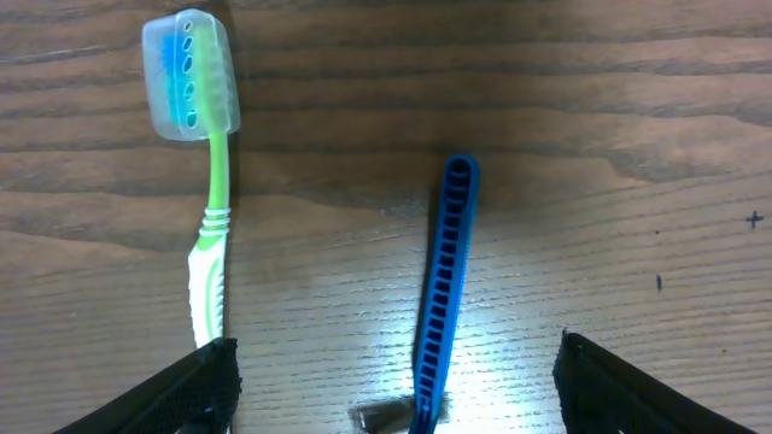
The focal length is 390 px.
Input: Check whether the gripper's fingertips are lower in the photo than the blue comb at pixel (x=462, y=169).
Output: yes
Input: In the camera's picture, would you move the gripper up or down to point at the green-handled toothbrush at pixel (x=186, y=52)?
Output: up
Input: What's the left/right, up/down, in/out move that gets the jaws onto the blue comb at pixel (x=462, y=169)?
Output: right by 24 millimetres; up by 31 millimetres; forward by 49 millimetres
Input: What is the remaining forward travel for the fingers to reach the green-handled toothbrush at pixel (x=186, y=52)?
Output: 53 millimetres
